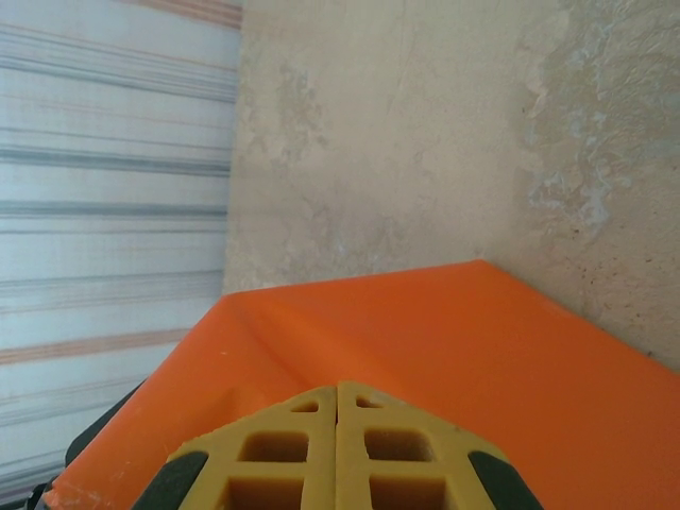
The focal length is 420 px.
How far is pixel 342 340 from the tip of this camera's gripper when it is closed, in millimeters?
49

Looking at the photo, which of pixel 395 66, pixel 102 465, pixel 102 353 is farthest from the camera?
pixel 102 353

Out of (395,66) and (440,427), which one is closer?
(440,427)

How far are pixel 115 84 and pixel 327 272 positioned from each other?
0.418 metres

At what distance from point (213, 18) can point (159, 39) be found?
0.267 ft

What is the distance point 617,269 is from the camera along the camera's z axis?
0.184m

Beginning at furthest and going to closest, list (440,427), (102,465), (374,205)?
(374,205) → (102,465) → (440,427)

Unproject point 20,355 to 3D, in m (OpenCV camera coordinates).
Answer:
(-0.482, 0.157, 0.631)

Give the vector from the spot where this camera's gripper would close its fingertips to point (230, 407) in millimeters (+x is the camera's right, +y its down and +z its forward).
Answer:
(-31, 9, 22)

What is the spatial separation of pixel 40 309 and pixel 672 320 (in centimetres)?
73.7

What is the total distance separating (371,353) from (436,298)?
0.058 metres

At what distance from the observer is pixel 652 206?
17.2 centimetres

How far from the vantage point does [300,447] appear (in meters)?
0.072

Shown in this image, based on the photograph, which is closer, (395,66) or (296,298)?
(296,298)

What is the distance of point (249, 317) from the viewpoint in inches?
6.02

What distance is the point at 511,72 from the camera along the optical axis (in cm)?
22.5

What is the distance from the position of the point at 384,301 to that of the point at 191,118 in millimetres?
558

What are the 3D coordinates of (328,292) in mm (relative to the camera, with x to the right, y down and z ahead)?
(-4, 17, 174)

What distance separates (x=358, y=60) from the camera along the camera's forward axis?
0.345 m

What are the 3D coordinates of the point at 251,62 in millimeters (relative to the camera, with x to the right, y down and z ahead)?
(-115, -253, 553)

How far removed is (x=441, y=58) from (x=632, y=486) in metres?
0.244

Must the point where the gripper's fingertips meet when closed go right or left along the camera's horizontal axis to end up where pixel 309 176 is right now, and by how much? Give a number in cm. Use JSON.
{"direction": "left", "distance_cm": 2.9}

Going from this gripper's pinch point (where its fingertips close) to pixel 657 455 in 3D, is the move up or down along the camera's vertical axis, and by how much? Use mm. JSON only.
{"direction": "down", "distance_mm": 26}

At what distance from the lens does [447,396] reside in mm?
129

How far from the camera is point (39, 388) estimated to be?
66.5 cm

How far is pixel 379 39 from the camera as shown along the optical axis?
1.051 feet

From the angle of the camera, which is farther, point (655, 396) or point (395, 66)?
point (395, 66)
